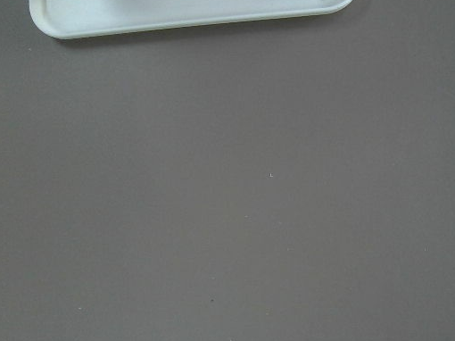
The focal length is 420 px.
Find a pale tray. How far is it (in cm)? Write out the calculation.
Pixel: (191, 10)
Edge pixels: (30, 13), (328, 13)
Apparent size = 328 − 30 = 298 px
Real size ≈ 27.9 cm
Distance = focal length × real size ÷ apparent size = 420 × 27.9 ÷ 298 = 39.3 cm
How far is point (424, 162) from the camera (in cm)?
35.2
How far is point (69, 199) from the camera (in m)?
0.385
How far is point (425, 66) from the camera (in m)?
0.355
